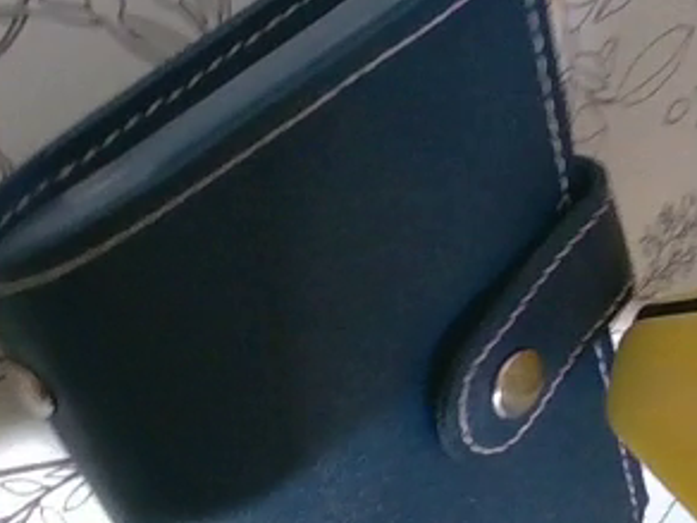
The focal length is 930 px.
Q: If you measured from the camera, how much farther would the surface at (547, 259) be than the surface at (106, 390) (millimetres)? Just the number.
A: 35
Q: If you measured from the camera, how much farther would the surface at (619, 120) be than the surface at (68, 388) (millimetres)? Just the number.
A: 69
Q: What depth would a depth sensor at the camera report for the surface at (266, 517) (millimetres)? Just the number.
A: 108
Q: depth of the surface at (469, 111)
[millimetres] Just the number.
A: 113
Q: Please compute the straight-line distance between the surface at (106, 390) and the surface at (469, 111). [millimetres] Just the number.
A: 54
Q: Compute the depth of the surface at (77, 3) in camera coordinates. [millimetres] Just the number.
A: 96
Q: In three-dimensional space, how far apart are the surface at (266, 517) and the surface at (68, 388) (millimetres)? Just the number.
A: 31
